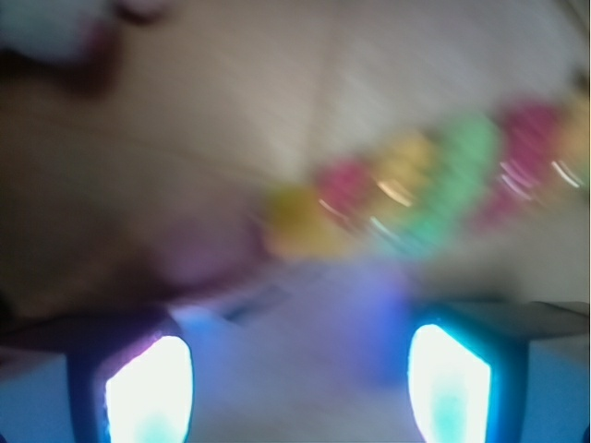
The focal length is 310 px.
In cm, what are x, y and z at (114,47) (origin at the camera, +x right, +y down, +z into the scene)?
(-3.1, -3.3, 5.4)

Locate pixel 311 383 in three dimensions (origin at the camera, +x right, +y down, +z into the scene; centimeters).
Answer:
(0.6, 3.2, 6.1)

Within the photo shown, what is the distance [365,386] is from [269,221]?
0.040m

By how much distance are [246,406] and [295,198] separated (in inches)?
1.71

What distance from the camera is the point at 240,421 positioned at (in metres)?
0.062

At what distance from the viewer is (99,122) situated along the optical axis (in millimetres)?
55

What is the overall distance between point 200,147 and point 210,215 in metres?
0.013

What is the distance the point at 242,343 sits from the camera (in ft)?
0.197

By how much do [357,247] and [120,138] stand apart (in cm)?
4.9

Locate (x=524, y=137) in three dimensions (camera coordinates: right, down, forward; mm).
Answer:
(49, -18, 57)

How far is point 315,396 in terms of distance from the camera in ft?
0.201

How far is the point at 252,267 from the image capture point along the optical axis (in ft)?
0.192

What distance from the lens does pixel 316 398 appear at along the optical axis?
0.201 feet

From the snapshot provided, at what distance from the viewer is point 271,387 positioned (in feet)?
0.199

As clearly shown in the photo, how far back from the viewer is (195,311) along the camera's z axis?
59mm

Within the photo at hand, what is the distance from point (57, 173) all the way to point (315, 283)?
0.176 feet

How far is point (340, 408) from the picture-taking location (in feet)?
0.203

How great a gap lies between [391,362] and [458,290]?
0.020 meters
